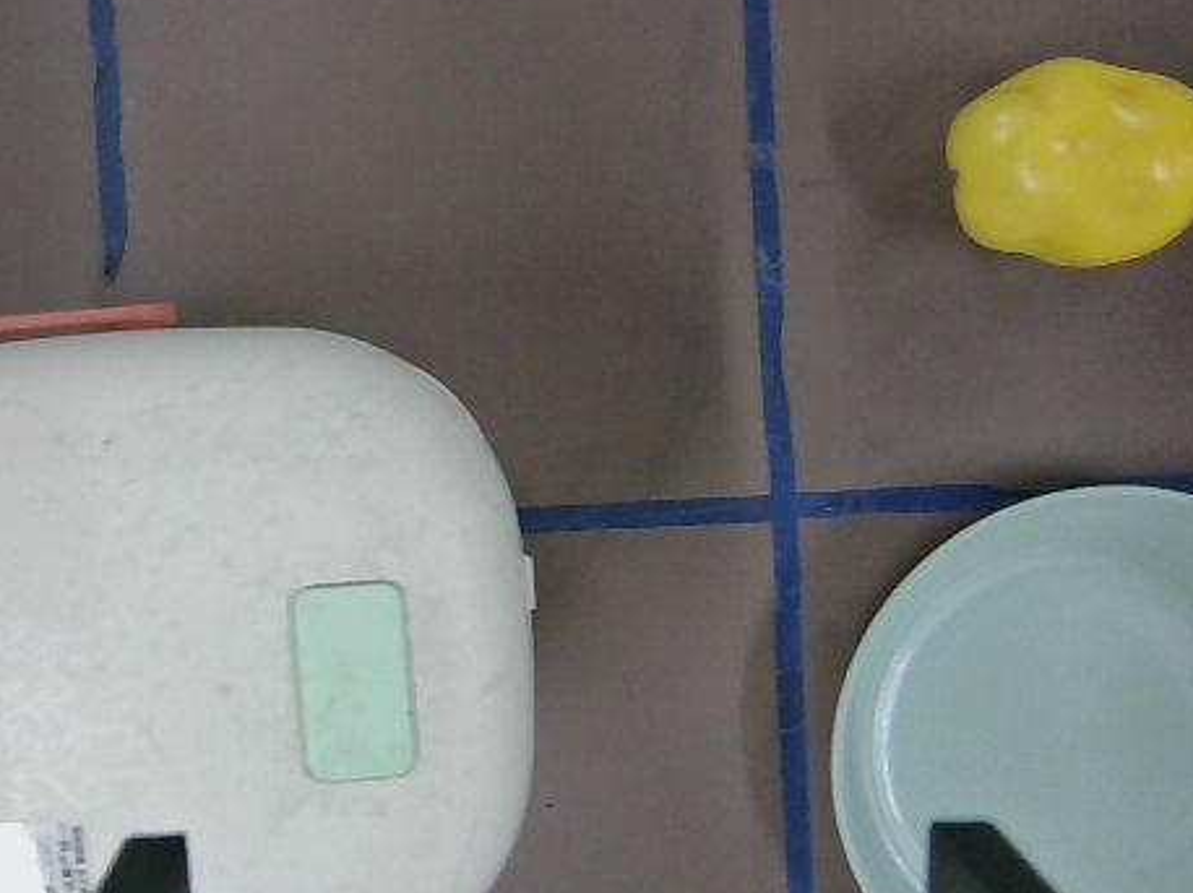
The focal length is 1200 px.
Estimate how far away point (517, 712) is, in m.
0.284
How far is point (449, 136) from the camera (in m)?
0.453
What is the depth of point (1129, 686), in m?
0.446
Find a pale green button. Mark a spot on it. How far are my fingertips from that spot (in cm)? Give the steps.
Where the fingertips would meet: at (553, 860), depth ≈ 16.0 cm
Pale green button: at (355, 675), depth ≈ 27.3 cm
Ahead = object depth - fingertip depth = 27.3 - 16.0 = 11.3 cm
Right of the fingertips ≈ -3.7 cm
Down from the fingertips ≈ 0.1 cm
Total distance = √(ahead² + right² + down²) = √(11.3² + (-3.7)² + 0.1²) = 11.9 cm
